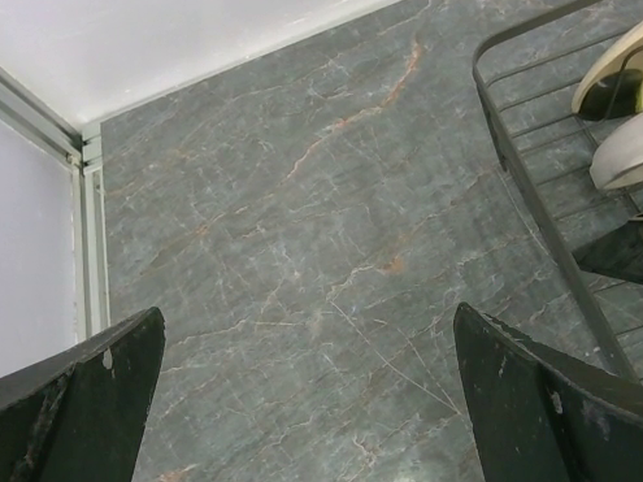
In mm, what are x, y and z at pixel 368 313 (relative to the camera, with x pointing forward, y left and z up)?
(397, -36, -57)

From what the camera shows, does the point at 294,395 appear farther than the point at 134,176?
No

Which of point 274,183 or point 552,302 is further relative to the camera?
point 274,183

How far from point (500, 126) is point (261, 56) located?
0.30 m

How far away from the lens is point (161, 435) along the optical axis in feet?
1.33

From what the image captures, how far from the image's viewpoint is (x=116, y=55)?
51.8 cm

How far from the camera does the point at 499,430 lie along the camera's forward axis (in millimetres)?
113

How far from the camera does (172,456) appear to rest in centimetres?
39.5

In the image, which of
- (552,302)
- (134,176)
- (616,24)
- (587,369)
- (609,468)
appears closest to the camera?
(609,468)

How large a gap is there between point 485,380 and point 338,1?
49.0cm

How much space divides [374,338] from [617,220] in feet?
0.65

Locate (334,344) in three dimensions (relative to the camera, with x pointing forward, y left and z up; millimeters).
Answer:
(395, -10, -81)

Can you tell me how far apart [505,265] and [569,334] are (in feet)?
0.21

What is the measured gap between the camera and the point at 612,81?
347mm

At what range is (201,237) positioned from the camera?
1.529 ft

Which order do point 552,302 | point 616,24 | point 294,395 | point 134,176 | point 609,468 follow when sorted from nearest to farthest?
point 609,468
point 552,302
point 294,395
point 616,24
point 134,176

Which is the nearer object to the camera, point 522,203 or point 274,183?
point 522,203

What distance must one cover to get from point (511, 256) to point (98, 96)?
0.46 metres

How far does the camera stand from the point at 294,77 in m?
0.51

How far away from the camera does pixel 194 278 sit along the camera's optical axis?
1.482 ft

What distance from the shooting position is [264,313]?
0.42 meters

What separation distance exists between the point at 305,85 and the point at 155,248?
0.703 ft

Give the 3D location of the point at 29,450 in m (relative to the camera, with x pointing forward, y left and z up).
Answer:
(0.078, 0.046, -0.033)
